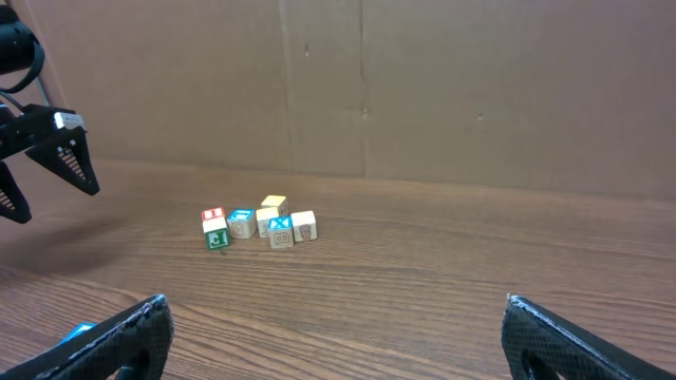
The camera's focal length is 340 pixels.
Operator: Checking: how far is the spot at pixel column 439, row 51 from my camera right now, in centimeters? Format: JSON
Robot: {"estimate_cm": 53.5}
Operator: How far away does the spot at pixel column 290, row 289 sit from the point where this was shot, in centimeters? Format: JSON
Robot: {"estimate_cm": 38.2}
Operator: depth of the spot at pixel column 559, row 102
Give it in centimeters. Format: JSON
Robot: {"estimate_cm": 51.0}
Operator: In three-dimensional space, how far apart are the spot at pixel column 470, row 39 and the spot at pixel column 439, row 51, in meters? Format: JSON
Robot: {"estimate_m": 0.046}
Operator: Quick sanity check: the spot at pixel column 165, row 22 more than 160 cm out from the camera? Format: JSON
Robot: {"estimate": false}
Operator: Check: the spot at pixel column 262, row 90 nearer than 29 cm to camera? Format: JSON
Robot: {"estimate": false}
